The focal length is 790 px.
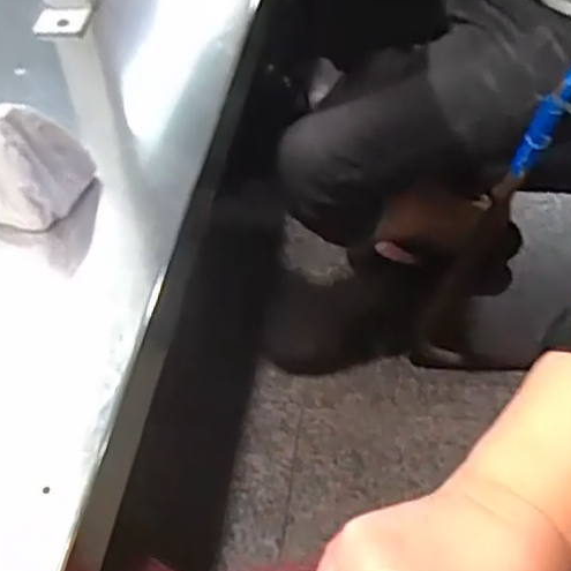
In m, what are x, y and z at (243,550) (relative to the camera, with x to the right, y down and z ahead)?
(-0.058, 0.371, 1.083)

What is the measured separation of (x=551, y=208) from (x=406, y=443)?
57.8 cm

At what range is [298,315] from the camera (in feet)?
4.698

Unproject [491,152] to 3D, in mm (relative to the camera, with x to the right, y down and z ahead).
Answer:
(250, -160, 978)

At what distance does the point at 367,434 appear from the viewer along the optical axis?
3.946 ft

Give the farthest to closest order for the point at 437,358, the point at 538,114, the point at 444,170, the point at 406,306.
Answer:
the point at 406,306 > the point at 437,358 > the point at 444,170 > the point at 538,114

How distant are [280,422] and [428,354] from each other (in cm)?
26.5

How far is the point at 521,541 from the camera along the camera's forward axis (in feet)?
0.903

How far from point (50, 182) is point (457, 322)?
1.064 metres

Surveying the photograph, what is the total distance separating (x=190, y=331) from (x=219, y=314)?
0.194ft

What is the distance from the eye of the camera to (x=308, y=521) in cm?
110.8

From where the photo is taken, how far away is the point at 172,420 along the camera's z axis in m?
1.382

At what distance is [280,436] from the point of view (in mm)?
1211

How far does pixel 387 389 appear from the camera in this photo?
125.8 cm

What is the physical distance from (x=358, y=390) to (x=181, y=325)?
0.331m

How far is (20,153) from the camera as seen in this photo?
444mm

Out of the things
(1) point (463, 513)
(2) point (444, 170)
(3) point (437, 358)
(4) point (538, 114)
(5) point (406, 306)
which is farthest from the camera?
(5) point (406, 306)

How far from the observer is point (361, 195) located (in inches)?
40.58

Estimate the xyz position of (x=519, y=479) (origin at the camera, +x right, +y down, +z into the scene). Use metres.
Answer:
(0.086, 0.071, 0.291)

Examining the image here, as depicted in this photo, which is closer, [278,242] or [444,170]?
[444,170]

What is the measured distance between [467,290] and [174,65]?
0.685 m

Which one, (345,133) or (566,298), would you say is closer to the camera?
(345,133)
